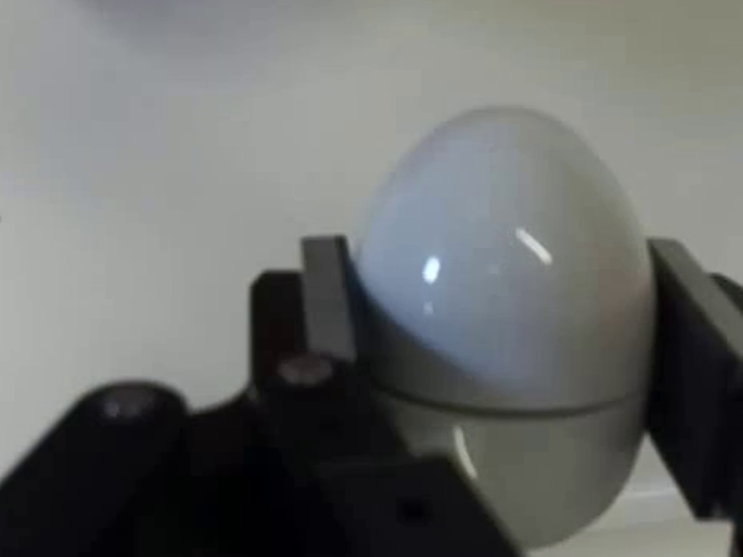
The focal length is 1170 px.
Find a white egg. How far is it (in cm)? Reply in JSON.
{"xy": [498, 253], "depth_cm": 14.8}
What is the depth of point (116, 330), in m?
0.30
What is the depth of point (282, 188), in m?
0.28
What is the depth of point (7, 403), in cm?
30.8
